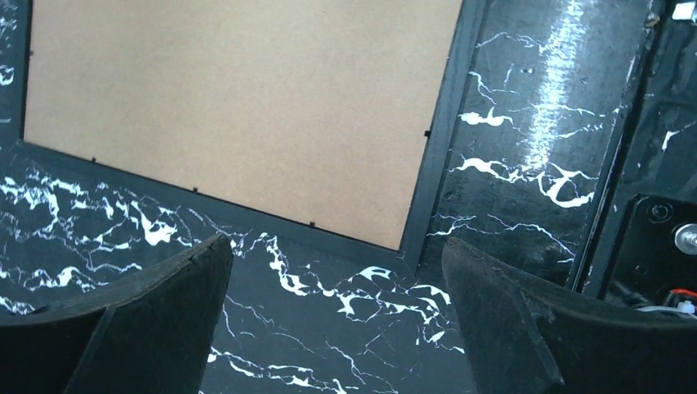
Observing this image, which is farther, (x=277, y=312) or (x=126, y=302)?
(x=277, y=312)

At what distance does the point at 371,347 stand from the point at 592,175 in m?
0.211

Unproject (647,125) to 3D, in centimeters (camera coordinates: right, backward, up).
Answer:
(20.1, -23.1, 4.9)

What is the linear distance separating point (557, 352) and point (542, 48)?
0.237 m

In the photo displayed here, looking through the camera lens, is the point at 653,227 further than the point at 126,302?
Yes

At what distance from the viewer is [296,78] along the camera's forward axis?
287mm

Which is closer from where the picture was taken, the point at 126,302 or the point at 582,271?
the point at 126,302

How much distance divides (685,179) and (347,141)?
0.752ft

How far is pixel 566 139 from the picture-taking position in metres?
0.244

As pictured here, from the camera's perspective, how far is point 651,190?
23.5 centimetres

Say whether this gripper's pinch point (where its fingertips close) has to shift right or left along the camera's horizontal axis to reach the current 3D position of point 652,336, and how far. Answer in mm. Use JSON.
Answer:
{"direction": "right", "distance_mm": 47}

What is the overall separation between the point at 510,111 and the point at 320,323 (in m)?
0.227

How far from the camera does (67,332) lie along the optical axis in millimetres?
61

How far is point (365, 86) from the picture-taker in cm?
27.2

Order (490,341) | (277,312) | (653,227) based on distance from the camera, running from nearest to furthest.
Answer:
(490,341) → (653,227) → (277,312)

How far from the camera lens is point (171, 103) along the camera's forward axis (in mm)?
325

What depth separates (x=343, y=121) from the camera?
0.281 meters

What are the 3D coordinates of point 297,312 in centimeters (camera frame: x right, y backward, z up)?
(-3.9, -31.4, -9.9)

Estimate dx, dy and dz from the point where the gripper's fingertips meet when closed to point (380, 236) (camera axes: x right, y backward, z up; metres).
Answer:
(0.033, -0.129, -0.011)

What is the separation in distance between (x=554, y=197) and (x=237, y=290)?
273 mm

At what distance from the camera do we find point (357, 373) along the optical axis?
0.996ft

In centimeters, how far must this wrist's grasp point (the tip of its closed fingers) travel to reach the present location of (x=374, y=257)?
13.8

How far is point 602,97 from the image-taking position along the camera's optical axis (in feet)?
0.772

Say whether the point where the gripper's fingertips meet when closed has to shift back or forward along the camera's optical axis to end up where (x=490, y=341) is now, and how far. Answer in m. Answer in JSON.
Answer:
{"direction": "back", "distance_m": 0.046}

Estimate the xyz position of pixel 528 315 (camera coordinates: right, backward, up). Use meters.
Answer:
(0.044, -0.083, -0.027)

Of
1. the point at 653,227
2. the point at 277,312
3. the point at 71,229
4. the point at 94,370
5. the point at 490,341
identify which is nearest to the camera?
the point at 94,370

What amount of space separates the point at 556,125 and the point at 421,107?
9.3 centimetres
